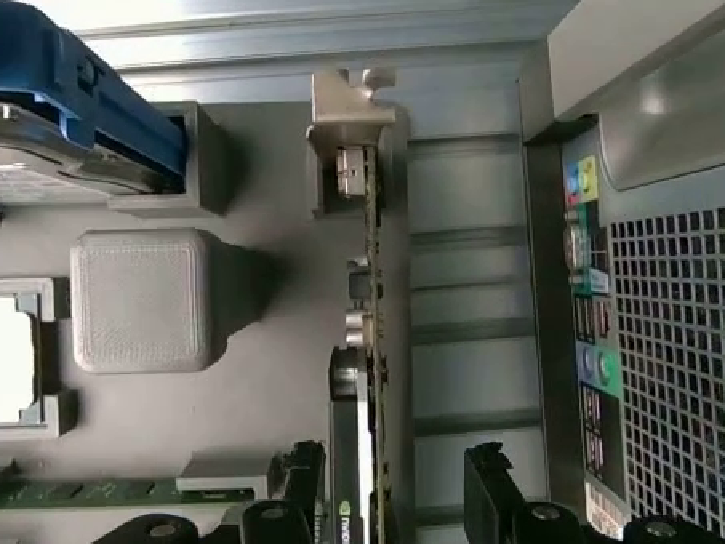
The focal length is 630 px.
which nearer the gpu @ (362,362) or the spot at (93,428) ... The gpu @ (362,362).
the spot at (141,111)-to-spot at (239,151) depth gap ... 3.3 inches.
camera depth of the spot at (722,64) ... 5.8 inches.
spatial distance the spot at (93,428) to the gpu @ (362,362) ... 5.5 inches.
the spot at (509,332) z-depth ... 10.7 inches.
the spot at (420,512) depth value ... 10.8 inches.
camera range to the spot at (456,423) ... 10.8 inches.
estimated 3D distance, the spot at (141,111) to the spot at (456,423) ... 7.1 inches.
